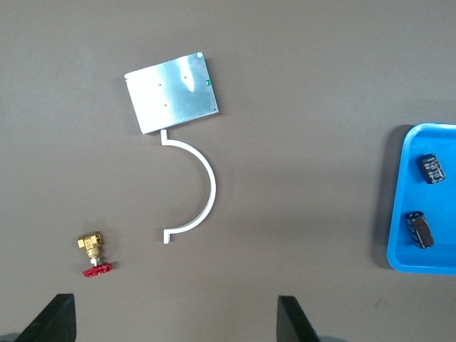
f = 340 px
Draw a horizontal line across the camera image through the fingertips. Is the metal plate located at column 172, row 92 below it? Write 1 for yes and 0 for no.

0.

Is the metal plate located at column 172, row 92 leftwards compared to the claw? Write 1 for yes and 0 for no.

1

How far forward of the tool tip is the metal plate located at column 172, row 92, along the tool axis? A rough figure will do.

The metal plate located at column 172, row 92: 40 centimetres.

